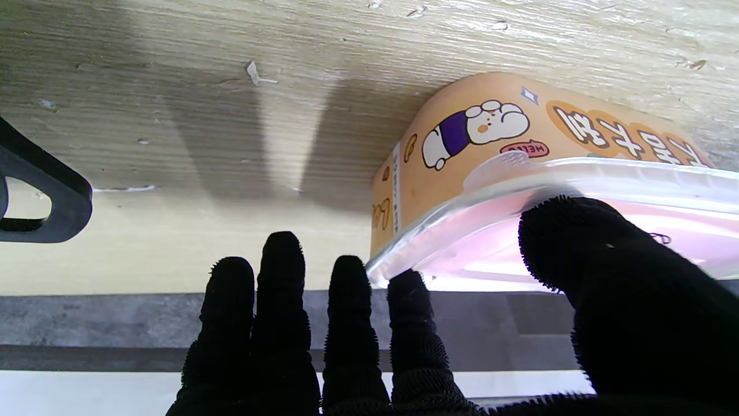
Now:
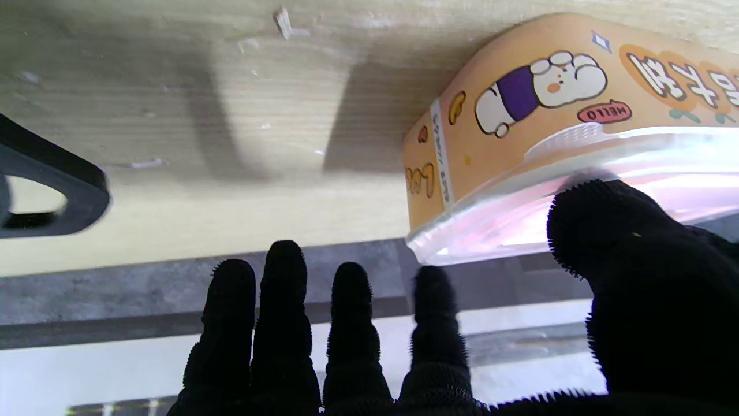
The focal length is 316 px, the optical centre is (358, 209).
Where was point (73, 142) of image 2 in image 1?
[77, 163]
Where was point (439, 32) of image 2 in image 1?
[387, 86]
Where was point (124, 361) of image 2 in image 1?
[96, 394]
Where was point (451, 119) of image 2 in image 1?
[406, 158]
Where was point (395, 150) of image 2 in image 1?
[367, 193]
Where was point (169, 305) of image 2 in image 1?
[152, 339]
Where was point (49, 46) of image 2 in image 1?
[65, 80]
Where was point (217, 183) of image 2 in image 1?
[205, 213]
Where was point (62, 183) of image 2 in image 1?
[50, 187]
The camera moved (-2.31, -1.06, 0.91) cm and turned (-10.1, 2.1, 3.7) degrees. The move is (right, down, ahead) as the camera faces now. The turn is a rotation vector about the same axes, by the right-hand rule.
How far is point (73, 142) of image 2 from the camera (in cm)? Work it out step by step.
Same point in image 1: (77, 163)
Lens distortion: small
Corrected for the turn = (77, 163) rotated by (10.1, -2.1, -3.7) degrees = (40, 122)
Disparity in x = 40 - 73 = -33 px
Pixels from centre = 40 - 358 = -318 px
Depth = (focal length × move right - pixels from centre × move ahead) / disparity = (316 × (-2.31) - (-318) × 0.91) / (-33) = (-729.96 - (-289.38)) / (-33) = -440.58 / (-33) = 13.4 cm
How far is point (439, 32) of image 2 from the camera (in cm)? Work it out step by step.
Same point in image 1: (387, 86)
Lens distortion: small
Corrected for the turn = (387, 86) rotated by (10.1, -2.1, -3.7) degrees = (367, 15)
Disparity in x = 367 - 439 = -72 px
Pixels from centre = 367 - 358 = 9 px
Depth = (focal length × move right - pixels from centre × move ahead) / disparity = (316 × (-2.31) - 9 × 0.91) / (-72) = (-729.96 - 8.19) / (-72) = -738.15 / (-72) = 10.3 cm
